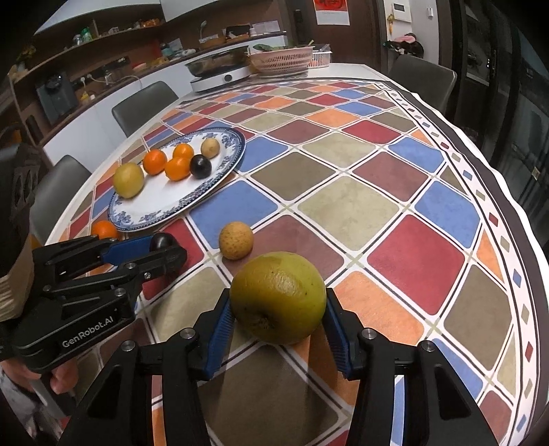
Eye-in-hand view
> Camera distance of pixel <400, 225>?
around 15.3 centimetres
> For the log: distance between pixel <178, 68> and pixel <418, 216>?
around 198.9 centimetres
> quick q: pixel <340, 70> farther from cam than pixel <142, 241>? Reply YES or NO.
YES
> Distance of pixel <117, 345> from the lens?
around 12.3 centimetres
> Depth reading at pixel <429, 387>?
around 4.1 centimetres
> From where the camera sits, does pixel <178, 68> lie nearer than pixel <418, 216>? Reply YES or NO.
NO
> how far is it pixel <117, 345> to pixel <429, 387>
around 20.6 centimetres
> What's the 3D distance pixel <142, 241> to pixel <340, 70>?
around 87.1 centimetres
